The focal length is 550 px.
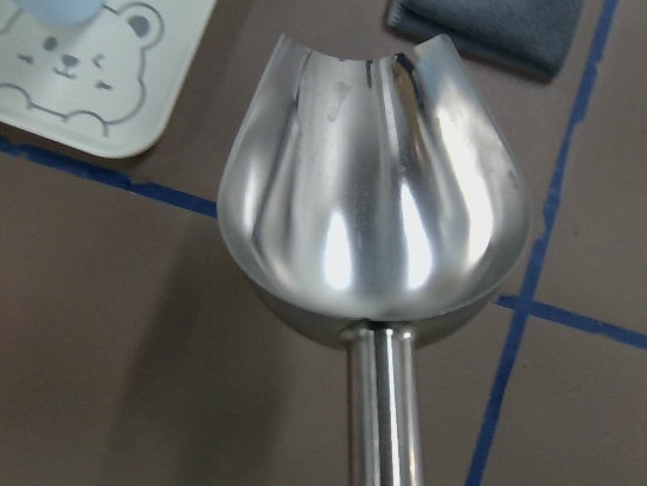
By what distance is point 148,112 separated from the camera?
1.154ft

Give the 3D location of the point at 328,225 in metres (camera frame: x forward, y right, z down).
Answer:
(0.162, 0.002, -0.005)

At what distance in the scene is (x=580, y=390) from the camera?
355 mm

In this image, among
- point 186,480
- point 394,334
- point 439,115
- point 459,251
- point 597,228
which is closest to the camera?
point 394,334

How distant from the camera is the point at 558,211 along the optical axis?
0.364 metres

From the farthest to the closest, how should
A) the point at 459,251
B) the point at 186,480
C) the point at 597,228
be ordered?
the point at 597,228
the point at 186,480
the point at 459,251

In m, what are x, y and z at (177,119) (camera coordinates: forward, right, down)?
(0.353, -0.093, -0.079)

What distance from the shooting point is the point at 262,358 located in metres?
0.345

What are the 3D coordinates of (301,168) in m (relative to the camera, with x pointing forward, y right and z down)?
(0.172, -0.007, -0.023)

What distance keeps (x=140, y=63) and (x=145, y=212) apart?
0.096m

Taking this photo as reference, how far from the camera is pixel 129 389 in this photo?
0.339 meters

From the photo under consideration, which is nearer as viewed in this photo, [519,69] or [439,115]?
[439,115]

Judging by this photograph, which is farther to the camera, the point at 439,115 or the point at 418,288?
the point at 439,115

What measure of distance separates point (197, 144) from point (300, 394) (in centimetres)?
17.2

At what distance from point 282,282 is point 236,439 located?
0.730 ft

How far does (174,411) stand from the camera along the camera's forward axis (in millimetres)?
339

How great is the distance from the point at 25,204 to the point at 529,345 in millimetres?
332

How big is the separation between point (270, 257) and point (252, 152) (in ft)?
0.120

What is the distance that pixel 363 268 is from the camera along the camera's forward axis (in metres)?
0.153

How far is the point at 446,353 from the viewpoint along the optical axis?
352 mm

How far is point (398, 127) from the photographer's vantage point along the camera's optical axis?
18.4cm

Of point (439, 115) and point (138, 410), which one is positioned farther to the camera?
point (138, 410)

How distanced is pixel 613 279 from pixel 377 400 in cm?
30.0
